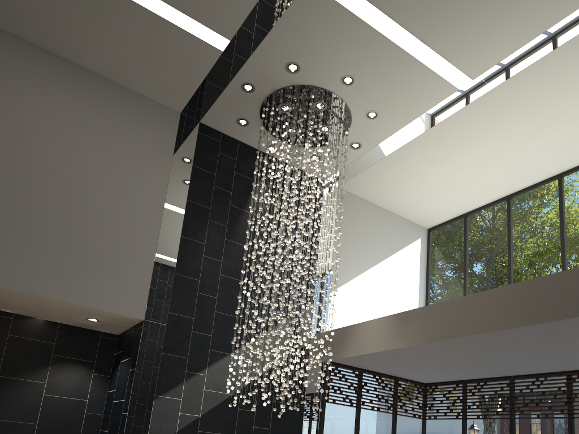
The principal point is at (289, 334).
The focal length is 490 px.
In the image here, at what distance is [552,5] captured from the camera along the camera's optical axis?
4.93 metres

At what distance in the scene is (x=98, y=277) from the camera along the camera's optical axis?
6.08 metres

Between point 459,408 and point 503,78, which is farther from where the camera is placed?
point 459,408

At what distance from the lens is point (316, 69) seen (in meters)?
6.04

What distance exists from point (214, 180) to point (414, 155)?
3.09m

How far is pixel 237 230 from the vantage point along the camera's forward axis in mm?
7301

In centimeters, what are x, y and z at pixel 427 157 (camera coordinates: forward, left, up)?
(754, -213, 273)

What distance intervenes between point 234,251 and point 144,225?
53.3 inches

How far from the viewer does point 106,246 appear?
20.3ft

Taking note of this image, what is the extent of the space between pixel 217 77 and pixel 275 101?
81 centimetres

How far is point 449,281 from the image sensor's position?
903 cm

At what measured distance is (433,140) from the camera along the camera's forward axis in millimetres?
7122

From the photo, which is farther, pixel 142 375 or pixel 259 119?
pixel 259 119

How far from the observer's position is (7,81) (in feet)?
19.2

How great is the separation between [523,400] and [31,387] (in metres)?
7.02

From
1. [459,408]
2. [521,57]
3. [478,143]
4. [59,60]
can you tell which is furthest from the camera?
[459,408]

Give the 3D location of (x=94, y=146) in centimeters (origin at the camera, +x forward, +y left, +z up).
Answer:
(631, 253, 243)

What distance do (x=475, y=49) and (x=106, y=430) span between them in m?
6.61

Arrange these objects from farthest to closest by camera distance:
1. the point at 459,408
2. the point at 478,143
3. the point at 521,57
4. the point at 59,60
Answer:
the point at 459,408 → the point at 478,143 → the point at 59,60 → the point at 521,57

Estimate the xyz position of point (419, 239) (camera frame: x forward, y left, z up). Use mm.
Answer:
(9578, -2560, 1851)

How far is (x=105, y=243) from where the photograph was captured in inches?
244

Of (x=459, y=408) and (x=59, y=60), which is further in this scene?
(x=459, y=408)

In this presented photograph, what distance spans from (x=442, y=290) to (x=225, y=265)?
431 centimetres
